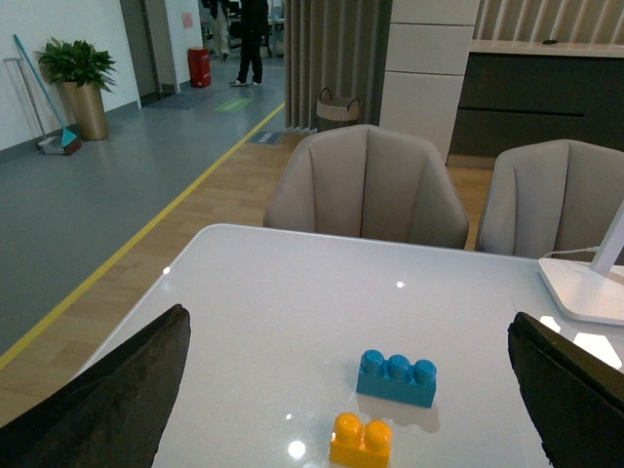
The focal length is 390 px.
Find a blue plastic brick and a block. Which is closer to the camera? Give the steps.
Blue plastic brick: pixel (391, 379), depth ≈ 46.5 cm
Block: pixel (358, 446), depth ≈ 38.9 cm
Compare the depths: 38.9 < 46.5
Closer: block
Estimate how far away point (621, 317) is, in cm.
62.8
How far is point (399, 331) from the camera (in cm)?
60.4
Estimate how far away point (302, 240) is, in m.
0.855
